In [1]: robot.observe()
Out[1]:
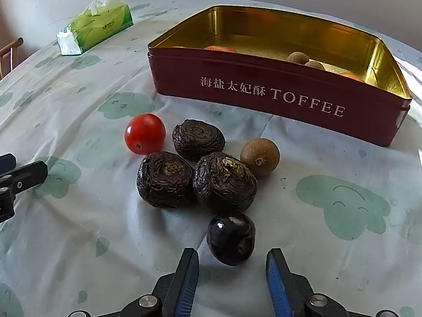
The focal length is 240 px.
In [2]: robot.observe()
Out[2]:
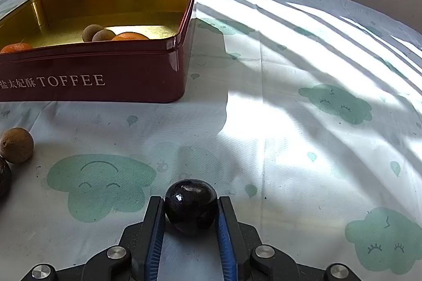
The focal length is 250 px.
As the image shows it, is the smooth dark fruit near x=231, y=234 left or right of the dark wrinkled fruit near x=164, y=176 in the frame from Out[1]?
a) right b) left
a
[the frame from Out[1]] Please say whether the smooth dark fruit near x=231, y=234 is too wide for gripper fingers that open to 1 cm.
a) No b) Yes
b
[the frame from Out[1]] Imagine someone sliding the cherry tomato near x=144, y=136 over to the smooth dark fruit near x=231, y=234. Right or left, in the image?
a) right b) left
a
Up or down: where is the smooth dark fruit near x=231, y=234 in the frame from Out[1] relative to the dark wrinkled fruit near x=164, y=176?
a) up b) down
b
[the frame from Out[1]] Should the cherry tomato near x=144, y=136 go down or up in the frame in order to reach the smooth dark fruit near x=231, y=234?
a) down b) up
a
